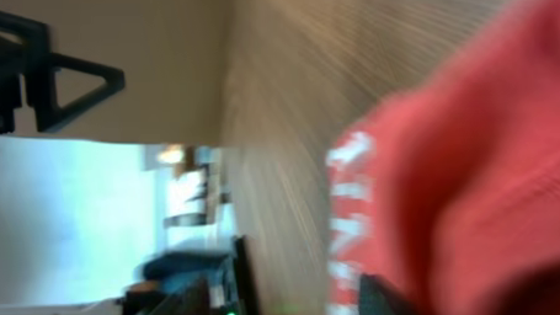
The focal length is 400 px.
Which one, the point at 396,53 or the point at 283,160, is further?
the point at 283,160

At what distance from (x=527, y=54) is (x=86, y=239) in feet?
8.87

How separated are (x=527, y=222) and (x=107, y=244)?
2.69m

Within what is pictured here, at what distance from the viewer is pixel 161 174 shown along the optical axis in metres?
2.43

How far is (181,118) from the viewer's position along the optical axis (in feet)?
3.09

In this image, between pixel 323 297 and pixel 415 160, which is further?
pixel 323 297

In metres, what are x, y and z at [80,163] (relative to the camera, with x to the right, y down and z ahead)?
(-1.139, 0.030, 2.316)

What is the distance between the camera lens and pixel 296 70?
1.160 ft

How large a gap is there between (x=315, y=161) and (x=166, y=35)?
0.66 metres

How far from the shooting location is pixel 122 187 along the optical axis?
7.916 feet

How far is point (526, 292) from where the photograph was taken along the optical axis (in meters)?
0.10

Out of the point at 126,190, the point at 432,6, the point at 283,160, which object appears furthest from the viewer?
the point at 126,190

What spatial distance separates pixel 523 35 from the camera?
104 mm

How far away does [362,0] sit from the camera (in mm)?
225

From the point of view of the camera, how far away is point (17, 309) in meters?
0.44

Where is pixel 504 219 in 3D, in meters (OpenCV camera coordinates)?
(0.057, 0.016, 0.099)

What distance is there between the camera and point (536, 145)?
0.319 feet

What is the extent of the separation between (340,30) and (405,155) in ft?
0.54

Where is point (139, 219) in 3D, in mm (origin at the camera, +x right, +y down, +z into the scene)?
(-859, 380, 2490)

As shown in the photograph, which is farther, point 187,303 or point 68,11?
point 68,11

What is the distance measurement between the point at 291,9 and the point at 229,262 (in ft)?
1.29

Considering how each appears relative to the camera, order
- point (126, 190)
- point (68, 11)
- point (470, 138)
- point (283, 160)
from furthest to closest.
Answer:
1. point (126, 190)
2. point (68, 11)
3. point (283, 160)
4. point (470, 138)

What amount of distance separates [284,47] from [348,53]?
0.16 metres
